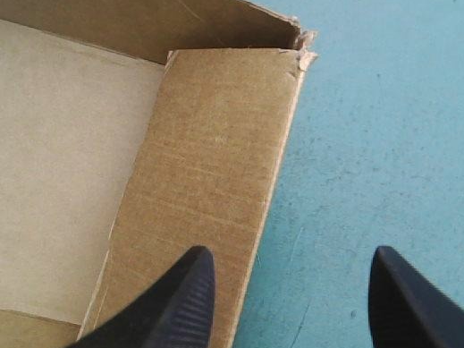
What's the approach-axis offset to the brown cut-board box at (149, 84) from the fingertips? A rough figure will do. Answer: 8 in
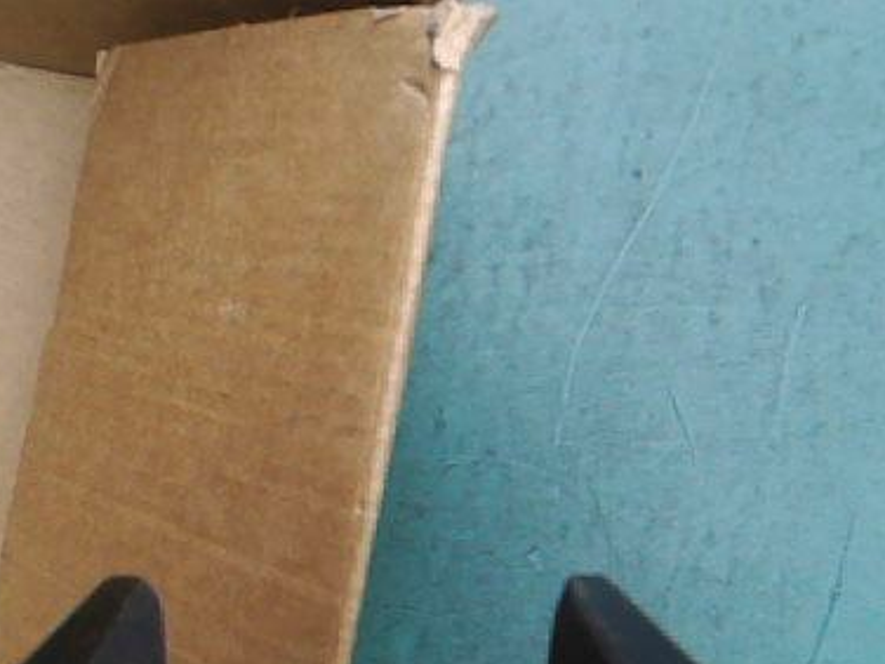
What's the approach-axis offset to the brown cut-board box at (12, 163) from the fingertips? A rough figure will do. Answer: 7 in
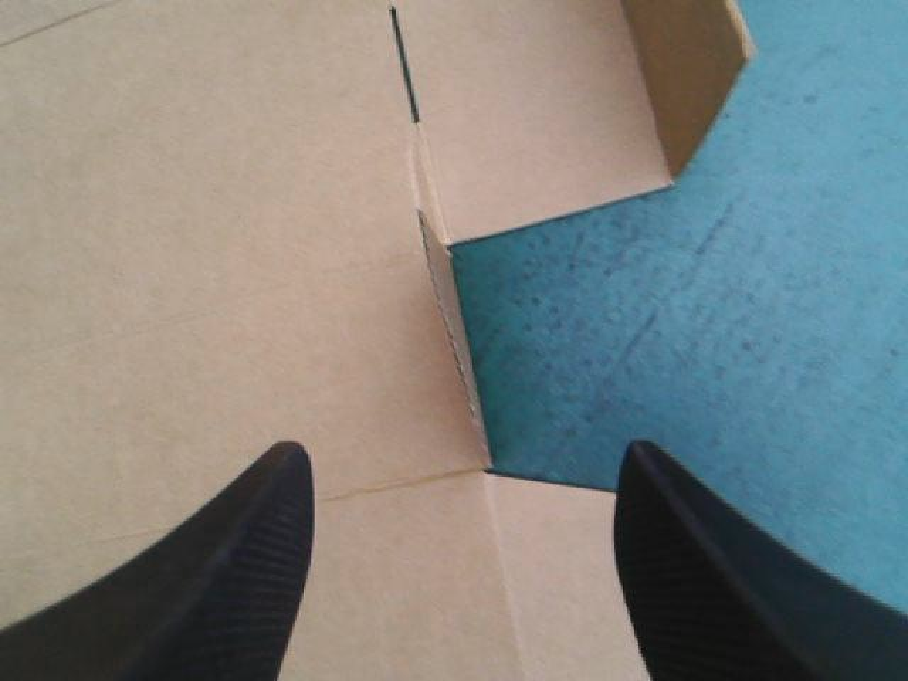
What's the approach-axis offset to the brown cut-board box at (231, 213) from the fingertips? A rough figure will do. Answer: 10 in
